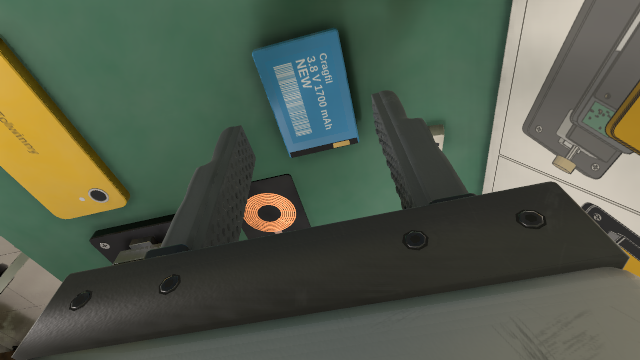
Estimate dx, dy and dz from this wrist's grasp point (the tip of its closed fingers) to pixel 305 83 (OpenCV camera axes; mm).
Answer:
(-3, -26, 17)

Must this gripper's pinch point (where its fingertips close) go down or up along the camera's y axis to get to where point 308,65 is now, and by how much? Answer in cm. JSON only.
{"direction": "up", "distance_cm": 3.4}

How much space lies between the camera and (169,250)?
8.7cm

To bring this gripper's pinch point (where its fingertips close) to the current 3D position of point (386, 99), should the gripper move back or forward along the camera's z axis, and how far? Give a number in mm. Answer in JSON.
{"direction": "back", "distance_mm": 19}

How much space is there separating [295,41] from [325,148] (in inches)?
2.51

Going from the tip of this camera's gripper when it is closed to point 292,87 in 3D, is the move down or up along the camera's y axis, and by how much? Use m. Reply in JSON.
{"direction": "up", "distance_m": 0.024}

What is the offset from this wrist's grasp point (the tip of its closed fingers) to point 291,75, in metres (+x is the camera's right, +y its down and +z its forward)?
(-0.010, -0.029, 0.014)

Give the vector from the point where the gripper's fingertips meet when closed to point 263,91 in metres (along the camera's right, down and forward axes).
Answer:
(-0.028, -0.026, 0.032)

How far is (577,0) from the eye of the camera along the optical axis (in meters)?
0.13

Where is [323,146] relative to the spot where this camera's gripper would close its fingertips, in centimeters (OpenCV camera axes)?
(0.7, 0.5, 4.1)

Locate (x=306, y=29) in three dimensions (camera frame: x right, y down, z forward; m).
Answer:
(-0.007, -0.078, 0.163)

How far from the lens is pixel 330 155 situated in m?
0.21

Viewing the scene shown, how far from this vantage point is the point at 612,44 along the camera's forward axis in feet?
0.43

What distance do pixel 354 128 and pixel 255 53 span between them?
0.222 ft

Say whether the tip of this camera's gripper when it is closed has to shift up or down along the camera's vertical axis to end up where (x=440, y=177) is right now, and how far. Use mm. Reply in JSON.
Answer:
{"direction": "down", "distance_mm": 24}

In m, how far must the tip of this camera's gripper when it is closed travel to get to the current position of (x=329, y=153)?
0.06

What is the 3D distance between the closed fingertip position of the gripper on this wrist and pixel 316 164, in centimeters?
6.8

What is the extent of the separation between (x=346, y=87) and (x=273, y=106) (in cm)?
4.1

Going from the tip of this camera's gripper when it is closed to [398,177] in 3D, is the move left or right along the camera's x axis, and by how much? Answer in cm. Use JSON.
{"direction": "right", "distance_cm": 3.0}

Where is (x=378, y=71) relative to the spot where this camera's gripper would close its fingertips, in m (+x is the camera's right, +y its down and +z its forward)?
(0.038, -0.036, 0.028)
